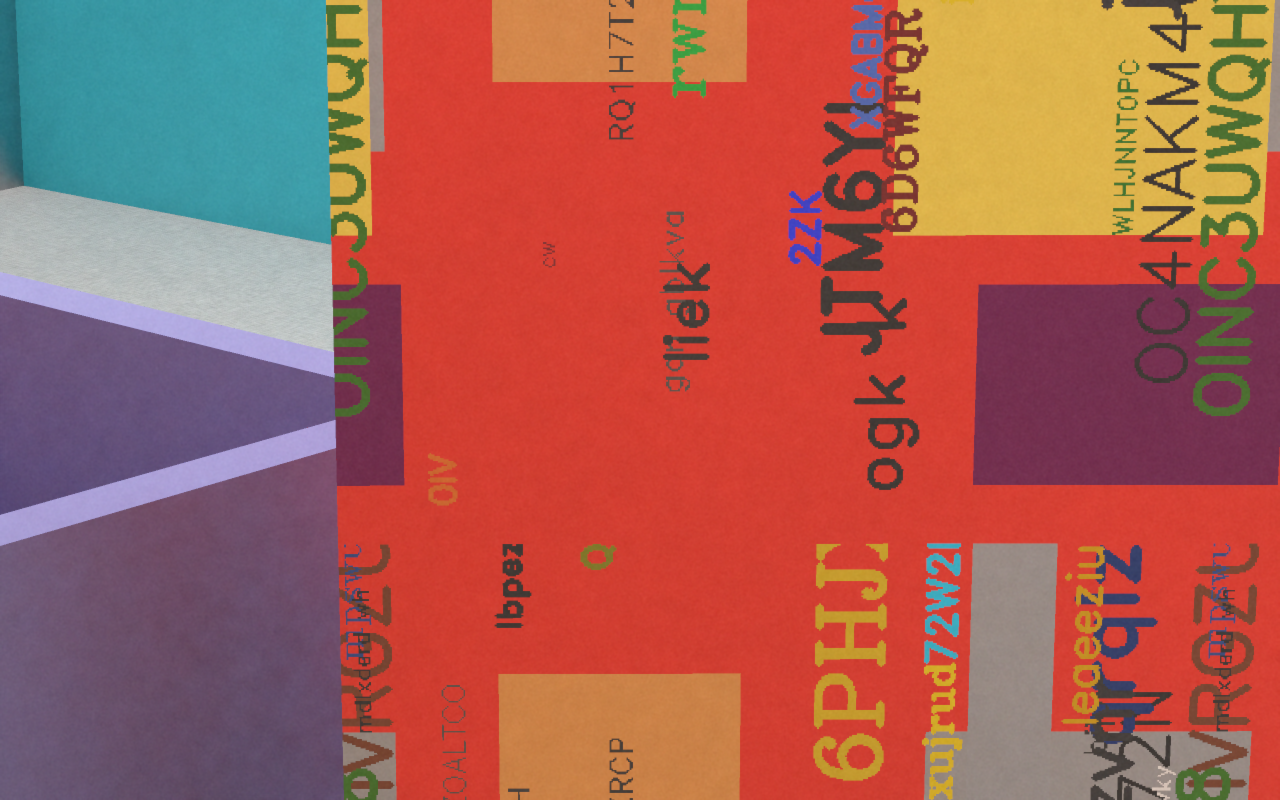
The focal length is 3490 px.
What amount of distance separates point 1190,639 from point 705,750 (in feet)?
0.253

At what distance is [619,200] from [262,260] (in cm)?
398.2

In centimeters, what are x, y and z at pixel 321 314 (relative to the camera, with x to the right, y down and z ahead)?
(-38.3, -10.3, 419.6)

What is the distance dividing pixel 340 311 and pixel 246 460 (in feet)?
0.285

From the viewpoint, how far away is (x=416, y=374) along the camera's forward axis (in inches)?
20.74

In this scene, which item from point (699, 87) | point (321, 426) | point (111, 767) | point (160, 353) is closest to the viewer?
point (699, 87)

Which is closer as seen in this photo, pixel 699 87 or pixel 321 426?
pixel 699 87

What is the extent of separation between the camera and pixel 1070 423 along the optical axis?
0.530 metres

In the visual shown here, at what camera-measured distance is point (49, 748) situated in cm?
57.3

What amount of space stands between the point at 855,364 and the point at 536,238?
5.2cm

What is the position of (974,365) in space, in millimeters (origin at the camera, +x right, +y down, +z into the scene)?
(51, -5, 527)

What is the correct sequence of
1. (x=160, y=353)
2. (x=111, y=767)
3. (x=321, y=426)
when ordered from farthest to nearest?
(x=160, y=353)
(x=321, y=426)
(x=111, y=767)

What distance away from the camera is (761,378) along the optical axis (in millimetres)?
527

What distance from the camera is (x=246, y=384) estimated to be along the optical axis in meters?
0.675

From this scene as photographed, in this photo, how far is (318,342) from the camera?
4.067m

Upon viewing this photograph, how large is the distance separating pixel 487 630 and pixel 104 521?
2.98 inches

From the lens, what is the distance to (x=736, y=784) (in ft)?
1.788

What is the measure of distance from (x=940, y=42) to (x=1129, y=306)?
5.0 cm

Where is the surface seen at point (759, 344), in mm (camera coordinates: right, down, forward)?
(18, -8, 526)

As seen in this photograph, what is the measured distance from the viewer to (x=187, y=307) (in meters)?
4.229

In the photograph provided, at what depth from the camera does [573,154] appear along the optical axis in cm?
51.8

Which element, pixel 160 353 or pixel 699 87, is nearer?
pixel 699 87

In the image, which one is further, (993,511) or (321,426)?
(321,426)
